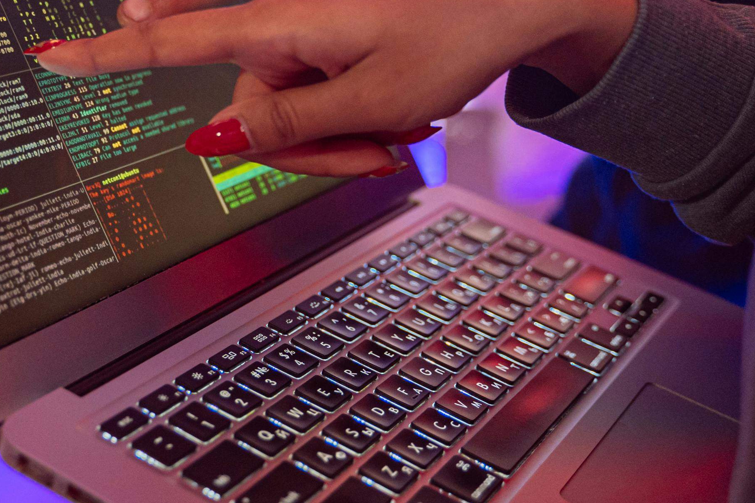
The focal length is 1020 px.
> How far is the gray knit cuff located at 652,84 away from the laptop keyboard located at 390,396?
141 mm
